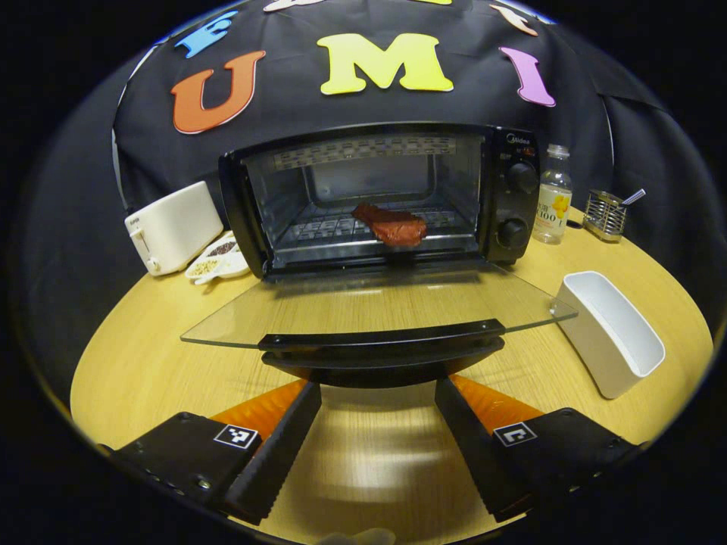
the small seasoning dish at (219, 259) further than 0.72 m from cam no
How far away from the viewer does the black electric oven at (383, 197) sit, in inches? 16.2 in
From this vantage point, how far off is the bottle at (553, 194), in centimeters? 26.0 cm
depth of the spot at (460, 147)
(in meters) 0.232 m
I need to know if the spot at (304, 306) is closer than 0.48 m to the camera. yes
